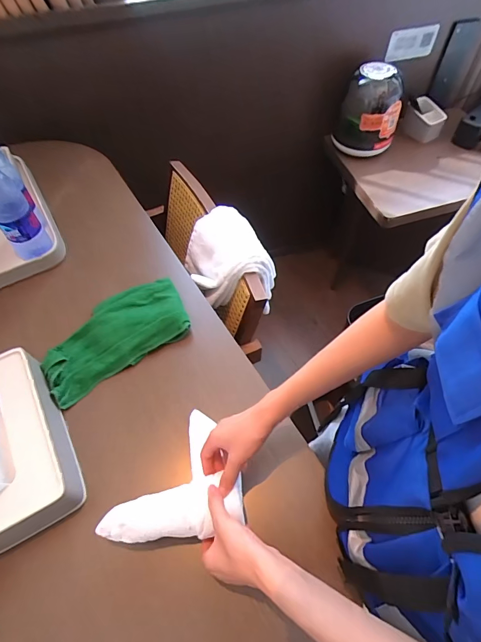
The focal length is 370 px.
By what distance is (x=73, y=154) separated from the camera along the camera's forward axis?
0.944 m

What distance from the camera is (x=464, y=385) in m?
0.208

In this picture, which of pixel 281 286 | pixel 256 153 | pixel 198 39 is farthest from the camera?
pixel 281 286

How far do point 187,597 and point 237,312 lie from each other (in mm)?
473

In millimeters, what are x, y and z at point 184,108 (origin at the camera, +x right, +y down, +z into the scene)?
(-187, -709, 1218)

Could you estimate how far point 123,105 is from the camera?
1.142 metres

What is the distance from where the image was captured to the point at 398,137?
50.74 inches

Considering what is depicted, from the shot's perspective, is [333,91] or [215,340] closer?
[215,340]

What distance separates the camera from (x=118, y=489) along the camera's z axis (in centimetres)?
52.4

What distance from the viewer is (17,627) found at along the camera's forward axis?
426 millimetres

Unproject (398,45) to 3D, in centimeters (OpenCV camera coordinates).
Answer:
(51.6, -90.0, 119.3)

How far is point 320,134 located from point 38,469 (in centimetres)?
141.0

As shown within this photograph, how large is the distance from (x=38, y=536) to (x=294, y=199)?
1.497 meters

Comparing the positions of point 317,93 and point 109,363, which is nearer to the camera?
point 109,363

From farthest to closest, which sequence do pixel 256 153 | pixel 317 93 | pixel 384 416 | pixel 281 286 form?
1. pixel 281 286
2. pixel 256 153
3. pixel 317 93
4. pixel 384 416

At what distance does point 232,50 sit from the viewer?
1062 mm

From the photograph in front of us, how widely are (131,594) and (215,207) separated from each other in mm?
684

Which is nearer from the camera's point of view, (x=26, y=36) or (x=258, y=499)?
(x=258, y=499)

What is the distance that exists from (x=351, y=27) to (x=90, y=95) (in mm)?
797

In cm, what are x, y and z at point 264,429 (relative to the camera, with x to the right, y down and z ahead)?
(2.8, 12.7, 43.0)

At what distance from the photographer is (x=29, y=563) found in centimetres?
46.7

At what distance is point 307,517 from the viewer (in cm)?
49.6

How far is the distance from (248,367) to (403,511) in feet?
1.154
